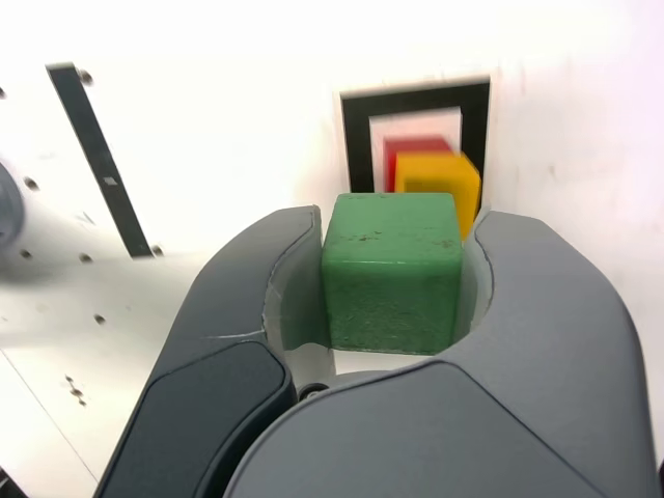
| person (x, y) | not in the image |
| the green cube depth (from camera) | 0.11 metres |
